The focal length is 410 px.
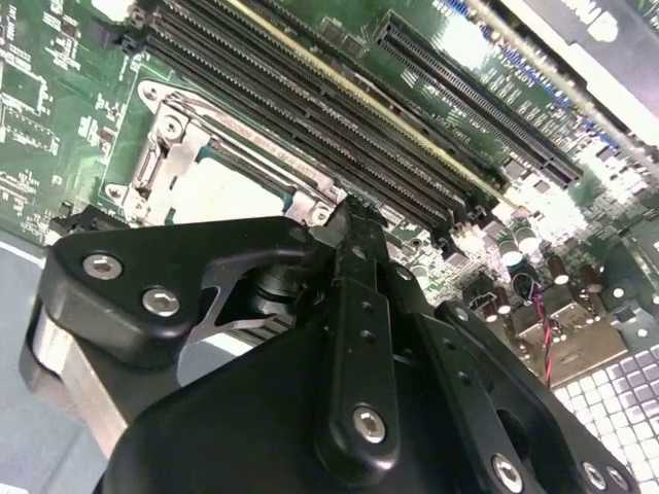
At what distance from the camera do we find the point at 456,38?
0.429 ft

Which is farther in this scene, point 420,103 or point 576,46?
point 420,103

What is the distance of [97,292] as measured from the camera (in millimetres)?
65

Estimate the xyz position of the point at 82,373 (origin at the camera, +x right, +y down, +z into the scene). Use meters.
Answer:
(-0.041, 0.021, 0.067)

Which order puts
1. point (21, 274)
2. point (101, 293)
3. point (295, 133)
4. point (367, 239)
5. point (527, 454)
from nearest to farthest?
1. point (101, 293)
2. point (527, 454)
3. point (367, 239)
4. point (295, 133)
5. point (21, 274)

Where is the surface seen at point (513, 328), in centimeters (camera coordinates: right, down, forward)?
(9.1, 4.1, 20.0)

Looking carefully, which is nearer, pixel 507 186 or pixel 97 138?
pixel 507 186

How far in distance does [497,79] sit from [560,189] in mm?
54

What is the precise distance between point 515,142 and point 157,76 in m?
0.131

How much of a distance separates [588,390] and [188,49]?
207 millimetres

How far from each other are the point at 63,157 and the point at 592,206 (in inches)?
8.86

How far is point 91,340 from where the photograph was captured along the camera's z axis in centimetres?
6.8

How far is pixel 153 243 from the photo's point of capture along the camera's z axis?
3.19 inches

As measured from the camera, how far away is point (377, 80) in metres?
0.143

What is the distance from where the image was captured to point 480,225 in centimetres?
15.6

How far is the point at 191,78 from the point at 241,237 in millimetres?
82

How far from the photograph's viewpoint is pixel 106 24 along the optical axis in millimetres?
125

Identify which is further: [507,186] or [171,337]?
[507,186]

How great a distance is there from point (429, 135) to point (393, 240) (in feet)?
0.166

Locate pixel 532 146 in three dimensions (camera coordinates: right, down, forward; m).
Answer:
(0.071, -0.034, 0.141)

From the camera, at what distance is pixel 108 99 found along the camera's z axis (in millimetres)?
157

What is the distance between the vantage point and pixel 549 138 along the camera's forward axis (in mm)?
148

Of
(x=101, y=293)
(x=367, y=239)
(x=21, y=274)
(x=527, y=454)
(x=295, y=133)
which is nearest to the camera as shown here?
(x=101, y=293)
